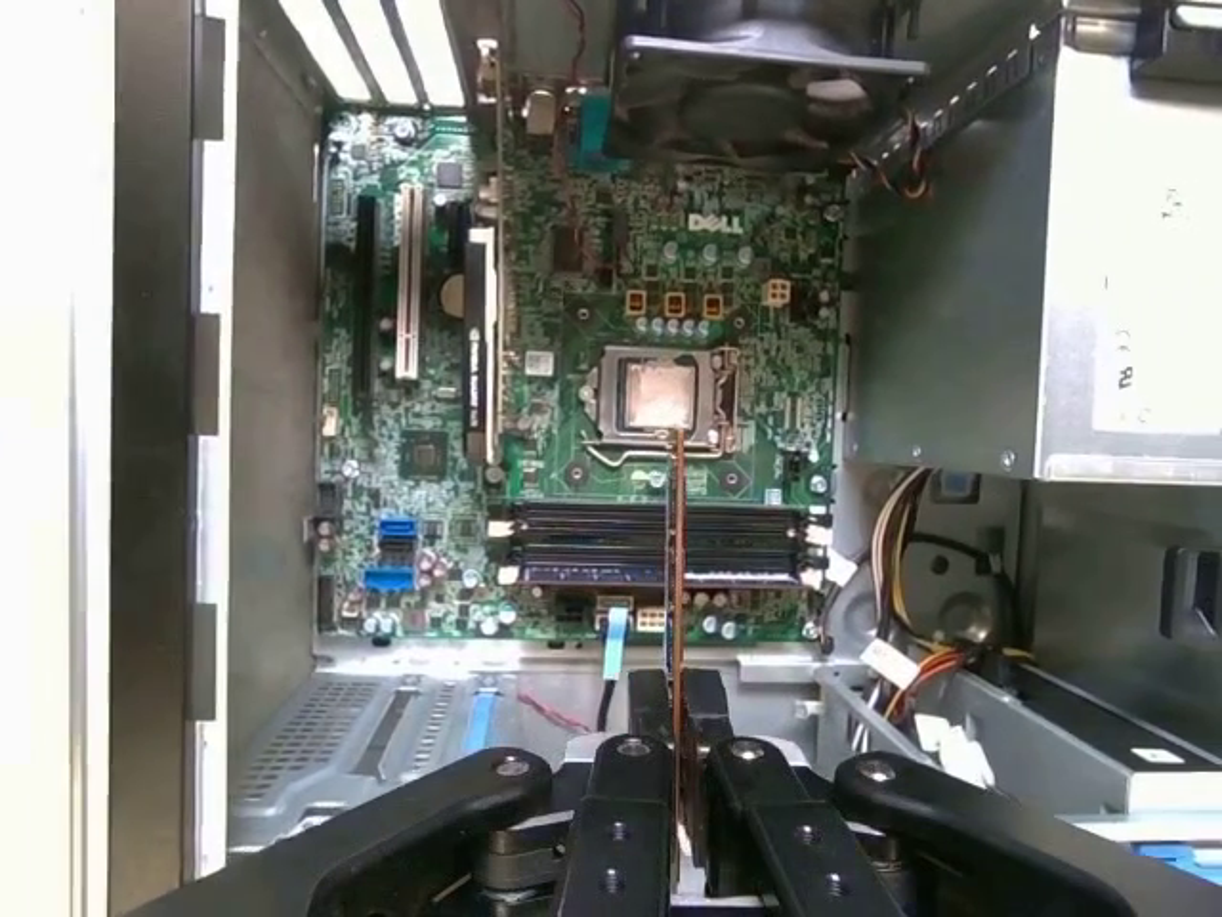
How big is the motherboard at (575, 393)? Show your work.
Physical span ≈ 24.2 cm
Endpoints: (572, 640), (580, 107)
Span in pixels = sqrt((580 - 572)^2 + (640 - 107)^2) = 533 px
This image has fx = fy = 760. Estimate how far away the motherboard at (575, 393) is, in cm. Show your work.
Depth = focal length * physical span / span in pixels = 760 * 24.2 / 533 = 34.5 cm
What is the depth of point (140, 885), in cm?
19.8
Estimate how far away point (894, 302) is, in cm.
33.0
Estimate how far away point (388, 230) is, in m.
0.34
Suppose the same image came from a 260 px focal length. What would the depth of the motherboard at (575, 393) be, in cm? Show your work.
Depth = focal length * physical span / span in pixels = 260 * 24.2 / 533 = 11.8 cm
